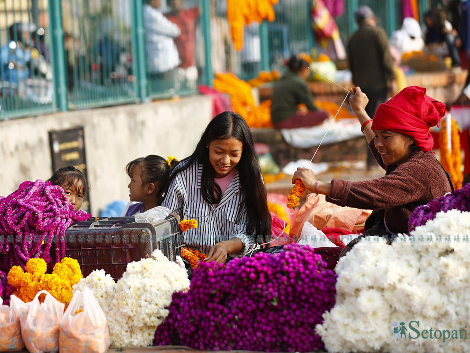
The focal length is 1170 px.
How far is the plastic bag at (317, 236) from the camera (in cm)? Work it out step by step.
Opposite edges: (300, 233), (337, 246)
True size ≈ 23.2 cm
Apparent size = √((337 - 300)² + (246 - 233)²) = 39 px
Depth = focal length × true size / apparent size = 1170 × 23.2 / 39 = 696.0 cm
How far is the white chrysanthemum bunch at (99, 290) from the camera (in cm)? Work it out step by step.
Opposite edges: (72, 286), (109, 309)
True size ≈ 21.0 cm
Apparent size = √((109 - 72)² + (309 - 286)²) = 44 px
Depth = focal length × true size / apparent size = 1170 × 21.0 / 44 = 558.4 cm
